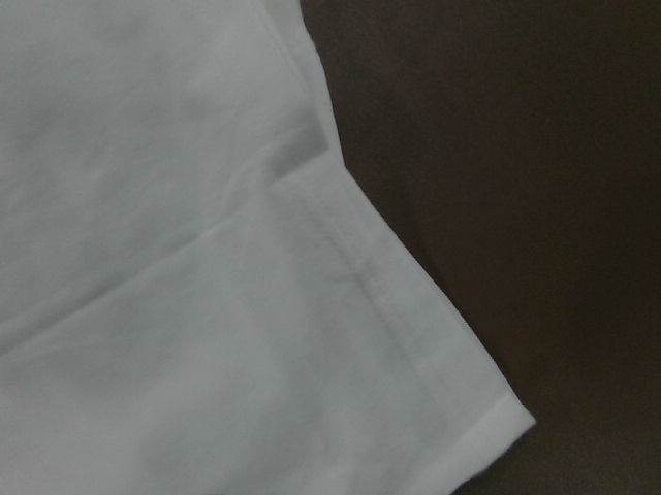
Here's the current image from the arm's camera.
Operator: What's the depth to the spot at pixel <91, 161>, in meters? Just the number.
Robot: 0.172
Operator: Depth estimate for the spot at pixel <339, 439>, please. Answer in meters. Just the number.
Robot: 0.171
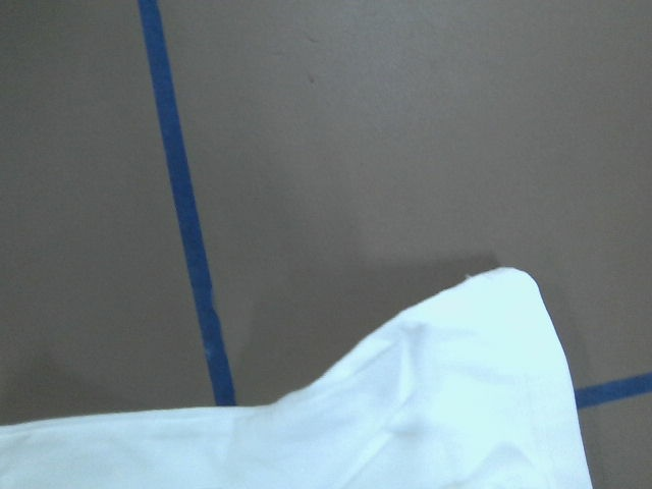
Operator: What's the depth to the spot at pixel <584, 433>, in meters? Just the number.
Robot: 0.229
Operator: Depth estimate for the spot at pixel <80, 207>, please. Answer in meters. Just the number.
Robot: 0.226
